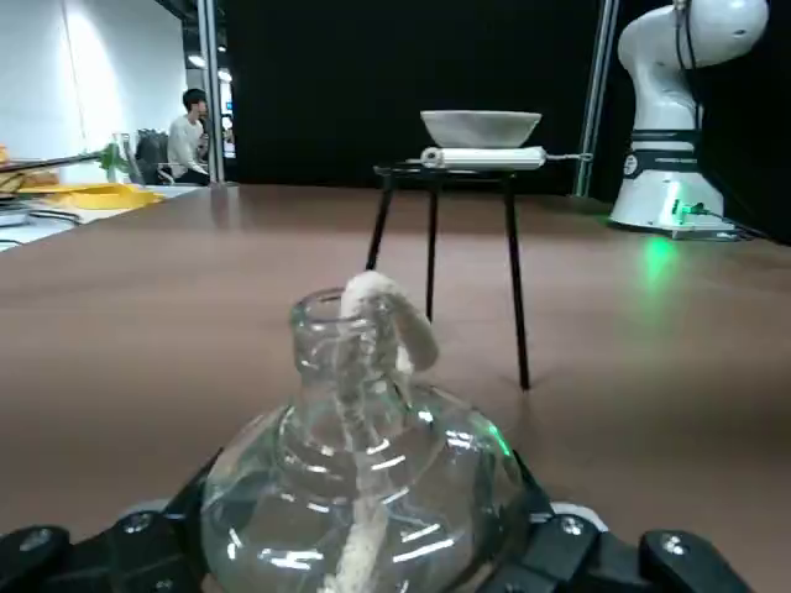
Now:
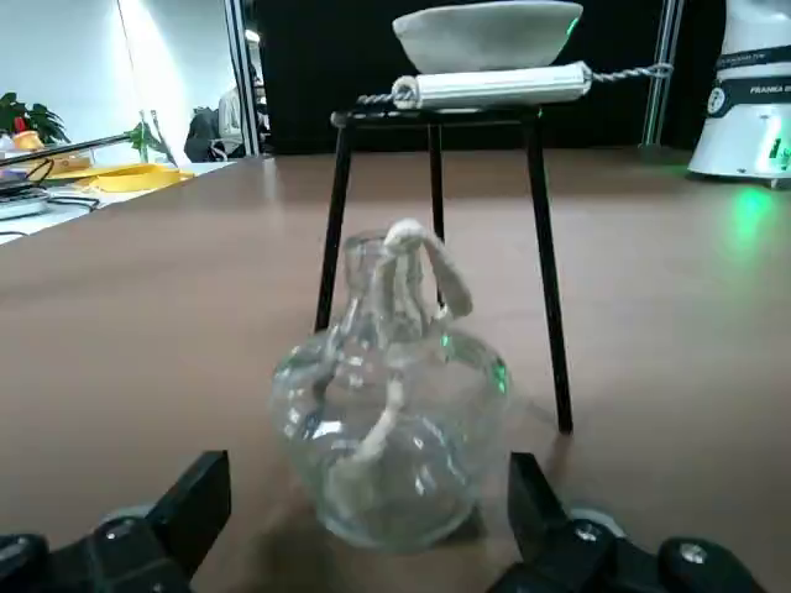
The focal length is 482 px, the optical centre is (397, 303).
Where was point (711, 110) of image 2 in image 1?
[626, 172]
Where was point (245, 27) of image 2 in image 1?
[218, 68]
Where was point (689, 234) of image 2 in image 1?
[609, 269]
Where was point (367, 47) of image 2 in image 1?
[333, 92]
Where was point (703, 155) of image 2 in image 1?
[621, 208]
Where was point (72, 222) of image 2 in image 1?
[61, 236]
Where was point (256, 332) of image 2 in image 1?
[280, 327]
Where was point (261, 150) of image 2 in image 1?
[226, 178]
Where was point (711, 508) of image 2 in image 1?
[617, 428]
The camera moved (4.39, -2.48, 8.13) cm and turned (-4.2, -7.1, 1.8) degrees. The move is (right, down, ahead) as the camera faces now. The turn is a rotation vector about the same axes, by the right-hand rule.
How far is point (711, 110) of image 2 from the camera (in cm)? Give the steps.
In image 1: (626, 172)
Lens distortion: small
Without the rotation = (626, 172) rotated by (4.2, 7.1, -1.8) degrees = (706, 113)
Shift in x = 706 − 711 = -5 px, too small to triangulate
Depth ≈ 75.0 cm
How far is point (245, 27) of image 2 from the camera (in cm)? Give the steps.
In image 1: (218, 68)
Lens distortion: small
Without the rotation = (218, 68) rotated by (4.2, 7.1, -1.8) degrees = (270, 38)
Shift in x = 270 − 245 = 25 px
Pixels from centre = 270 − 397 = -127 px
Depth = (focal length × move right − pixels from centre × move ahead) ÷ shift = (482 × 4.39 − (-127) × 8.13) ÷ 25 = (2115.98 − (-1032.51)) ÷ 25 = 3148.49 ÷ 25 = 125.9 cm
